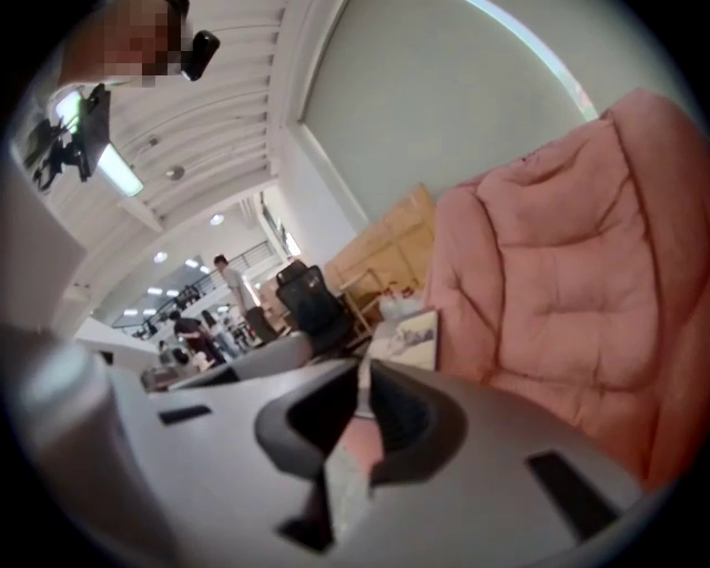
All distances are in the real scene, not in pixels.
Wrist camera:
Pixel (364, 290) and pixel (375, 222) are 0.90 m apart.
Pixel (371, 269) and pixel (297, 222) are 1.74 m apart.
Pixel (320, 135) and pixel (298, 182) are 0.62 m apart.
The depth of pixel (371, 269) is 1.58 m.
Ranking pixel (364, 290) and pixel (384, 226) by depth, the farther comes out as pixel (364, 290).
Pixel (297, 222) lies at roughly 2.59 m from the camera.
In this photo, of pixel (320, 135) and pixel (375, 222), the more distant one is pixel (320, 135).
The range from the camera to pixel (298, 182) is 1.83 m.
